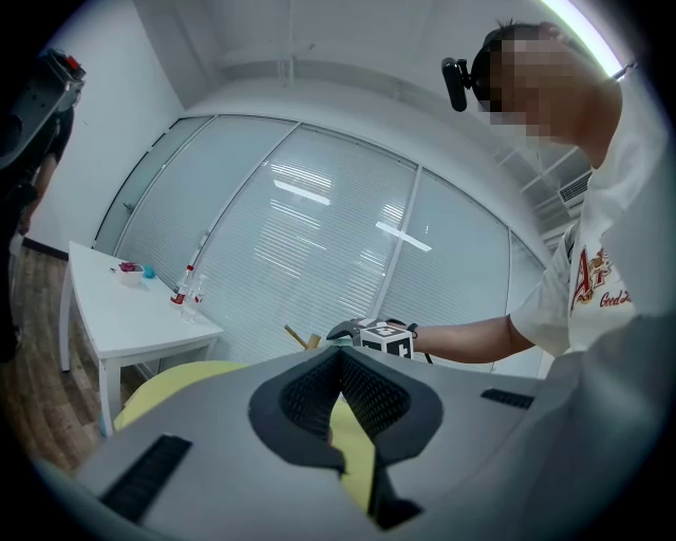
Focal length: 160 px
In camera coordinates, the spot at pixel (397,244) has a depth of 91.7 cm.
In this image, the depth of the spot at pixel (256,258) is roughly 84.2 cm.
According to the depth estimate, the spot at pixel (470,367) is 78.7 cm from the camera.
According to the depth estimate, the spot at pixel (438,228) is 98.6 cm from the camera.
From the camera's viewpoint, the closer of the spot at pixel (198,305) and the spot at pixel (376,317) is the spot at pixel (198,305).
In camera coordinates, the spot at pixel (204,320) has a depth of 66.2 cm.
